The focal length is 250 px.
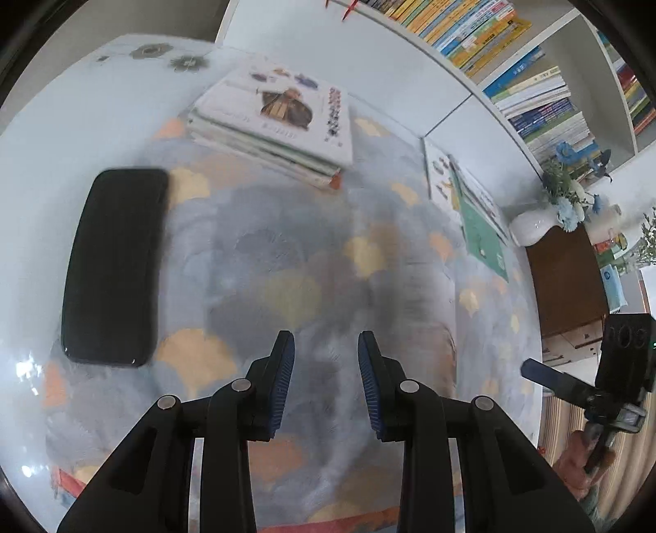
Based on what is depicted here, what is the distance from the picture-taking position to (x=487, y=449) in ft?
0.17

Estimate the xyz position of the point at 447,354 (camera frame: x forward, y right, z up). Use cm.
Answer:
(25.9, 14.1, -9.3)

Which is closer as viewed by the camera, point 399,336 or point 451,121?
point 399,336

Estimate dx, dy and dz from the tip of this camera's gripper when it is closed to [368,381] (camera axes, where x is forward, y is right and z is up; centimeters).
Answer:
(-3.1, 1.8, -1.1)

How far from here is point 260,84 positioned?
0.760 feet

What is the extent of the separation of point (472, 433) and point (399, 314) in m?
0.18

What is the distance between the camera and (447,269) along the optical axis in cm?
31.0

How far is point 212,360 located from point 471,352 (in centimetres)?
30.6

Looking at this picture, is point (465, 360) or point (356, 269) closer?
point (356, 269)

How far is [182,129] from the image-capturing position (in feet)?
0.65

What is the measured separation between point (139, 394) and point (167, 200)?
0.15 metres

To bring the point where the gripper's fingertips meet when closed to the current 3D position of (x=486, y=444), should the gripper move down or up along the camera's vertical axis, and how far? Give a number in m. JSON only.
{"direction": "down", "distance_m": 0.018}

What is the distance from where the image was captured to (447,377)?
9.78 inches

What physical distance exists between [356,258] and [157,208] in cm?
18.5

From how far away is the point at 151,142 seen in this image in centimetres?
17.9

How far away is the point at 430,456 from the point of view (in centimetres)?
5.3

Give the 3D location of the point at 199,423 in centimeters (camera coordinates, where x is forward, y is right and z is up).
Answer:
(6.6, -4.3, -5.0)

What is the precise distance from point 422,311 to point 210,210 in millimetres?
233

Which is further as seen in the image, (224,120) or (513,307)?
(513,307)

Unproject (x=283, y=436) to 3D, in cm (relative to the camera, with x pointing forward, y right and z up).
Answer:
(15.6, -3.1, -12.0)

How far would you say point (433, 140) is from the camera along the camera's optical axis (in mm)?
471

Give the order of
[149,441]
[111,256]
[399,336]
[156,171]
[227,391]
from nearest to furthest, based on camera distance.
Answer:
[149,441], [227,391], [111,256], [156,171], [399,336]

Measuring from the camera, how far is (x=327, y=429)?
172 mm

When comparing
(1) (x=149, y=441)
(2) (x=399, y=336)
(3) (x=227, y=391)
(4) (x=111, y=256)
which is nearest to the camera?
(1) (x=149, y=441)

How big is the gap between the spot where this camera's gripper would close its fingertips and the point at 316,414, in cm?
8.5

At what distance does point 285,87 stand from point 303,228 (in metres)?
0.20

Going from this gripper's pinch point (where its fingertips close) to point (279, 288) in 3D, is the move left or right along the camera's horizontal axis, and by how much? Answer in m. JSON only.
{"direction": "left", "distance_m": 0.036}
